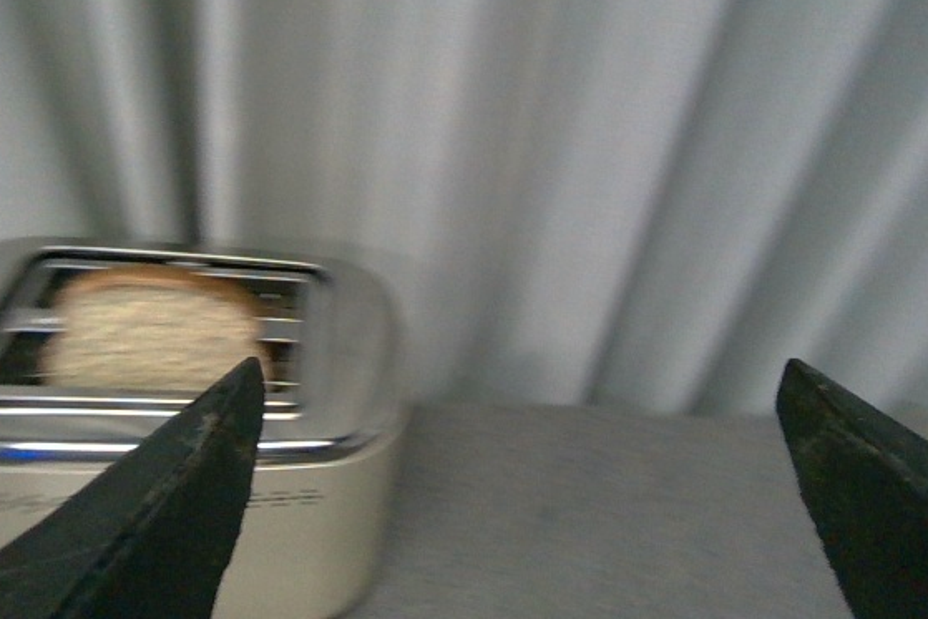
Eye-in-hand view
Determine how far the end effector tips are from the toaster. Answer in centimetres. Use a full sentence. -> The gap from the gripper tips to the toaster is around 26.7 centimeters.
